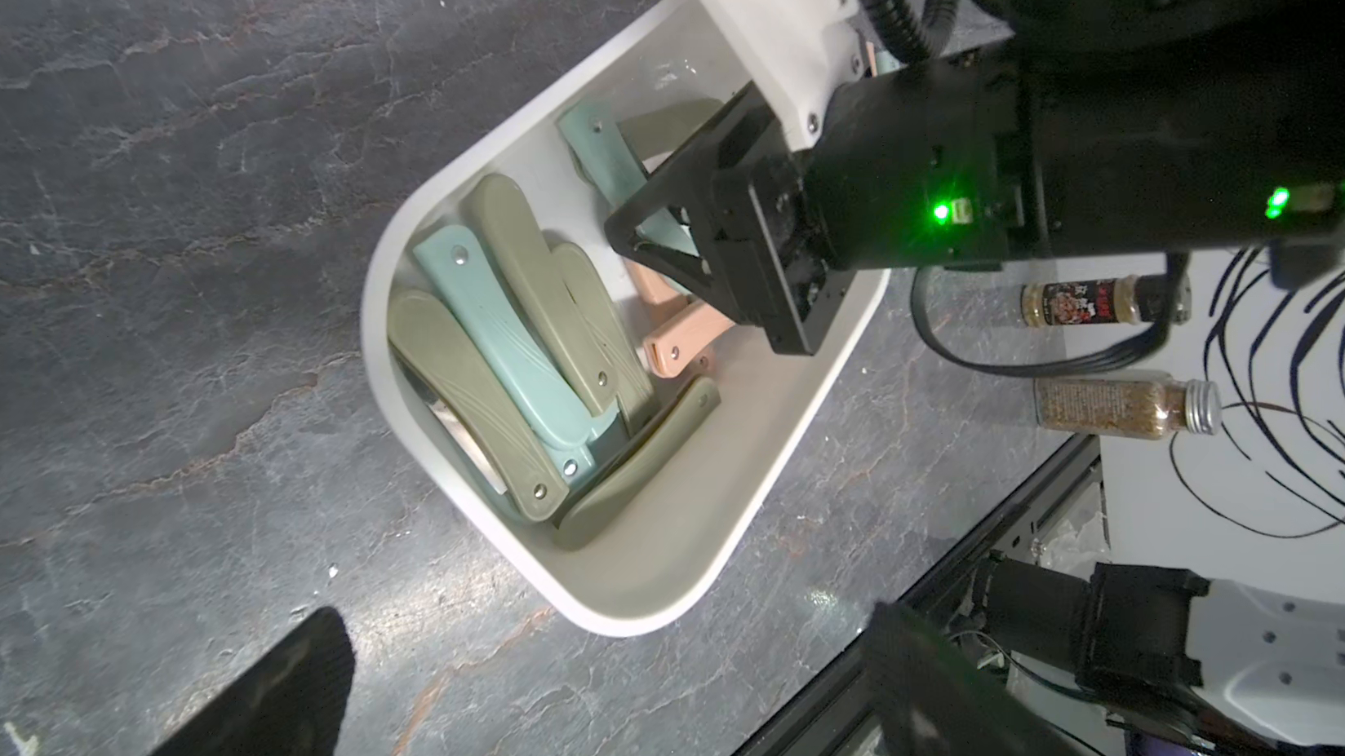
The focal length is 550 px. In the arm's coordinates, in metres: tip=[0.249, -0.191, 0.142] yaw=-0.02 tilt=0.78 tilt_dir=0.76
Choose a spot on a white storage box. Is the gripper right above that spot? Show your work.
White storage box: pixel (651, 567)
Going straight down, the gripper lands at: (399, 479)
Offset right in the image ≈ 0.081 m
Offset up in the image ≈ -0.032 m
Image right, in the arm's axes = (cos(yaw), sin(yaw)) = (cos(-0.02), sin(-0.02)) = (1.000, -0.020)
Image up, in the arm's axes = (-sin(yaw), cos(yaw)) = (0.020, 1.000)
Move = offset right × image right + offset up × image up = 0.081 × (1.000, -0.020) + (-0.032) × (0.020, 1.000) = (0.080, -0.034) m
New position = tip + move = (0.249, -0.191) + (0.080, -0.034) = (0.329, -0.225) m
Length of the move = √(0.080² + (-0.034)²) = 0.087 m
Lined up (within 0.02 m)? 0.087 ≥ 0.02, so no
